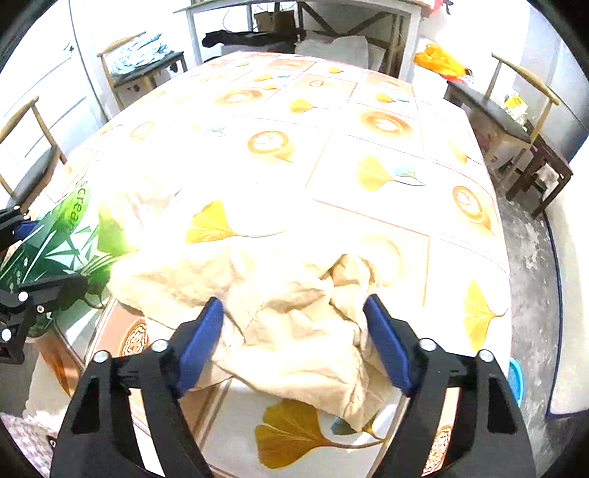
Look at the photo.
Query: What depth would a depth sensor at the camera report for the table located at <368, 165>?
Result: 18.1 cm
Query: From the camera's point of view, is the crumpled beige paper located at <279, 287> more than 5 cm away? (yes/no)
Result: yes
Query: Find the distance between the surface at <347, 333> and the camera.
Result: 9.6 cm
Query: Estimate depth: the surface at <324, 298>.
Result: 10.5 cm
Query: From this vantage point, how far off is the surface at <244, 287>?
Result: 10.5 cm
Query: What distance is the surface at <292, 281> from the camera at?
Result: 10.2 cm
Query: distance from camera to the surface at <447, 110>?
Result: 27.1 cm
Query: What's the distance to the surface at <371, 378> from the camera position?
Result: 9.2 cm
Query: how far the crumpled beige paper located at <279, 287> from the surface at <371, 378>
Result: 6.6 cm
